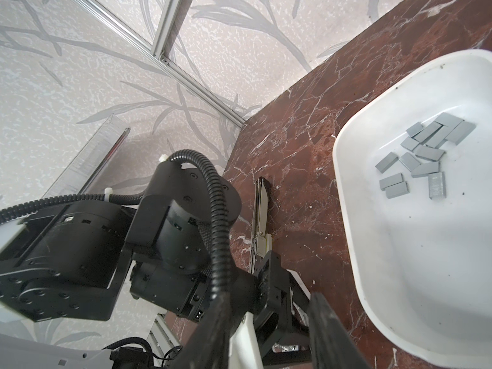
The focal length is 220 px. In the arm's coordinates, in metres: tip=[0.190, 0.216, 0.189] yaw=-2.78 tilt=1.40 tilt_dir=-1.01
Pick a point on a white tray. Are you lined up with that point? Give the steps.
White tray: pixel (466, 265)
Where the gripper would land if lowered vertically: (394, 346)
Error right in the picture ≈ 0.056 m
Error up in the picture ≈ 0.052 m
Picture right, in the arm's axes = (cos(yaw), sin(yaw)) = (cos(-2.78), sin(-2.78)) = (-0.935, -0.354)
Picture up, in the arm's axes = (-sin(yaw), cos(yaw)) = (0.354, -0.935)
Move = error right × picture right + error up × picture up = 0.056 × (-0.935, -0.354) + 0.052 × (0.354, -0.935) = (-0.034, -0.068) m
New position = tip + move = (0.190, 0.216) + (-0.034, -0.068) = (0.156, 0.148) m
Distance to move = √((-0.034)² + (-0.068)²) = 0.076 m
Lined up (within 0.02 m)? 0.076 ≥ 0.02, so no
